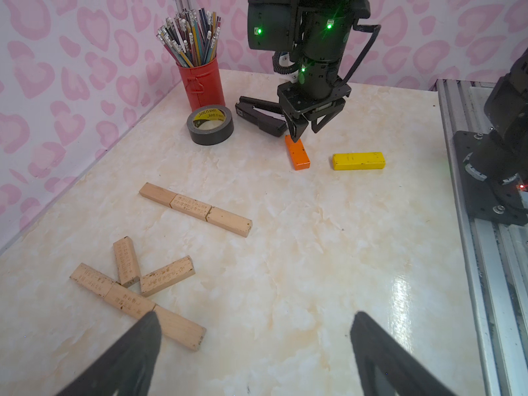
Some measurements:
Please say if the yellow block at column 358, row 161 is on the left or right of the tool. right
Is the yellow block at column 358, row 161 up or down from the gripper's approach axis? down
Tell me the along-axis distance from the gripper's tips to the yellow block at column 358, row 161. 0.332 m
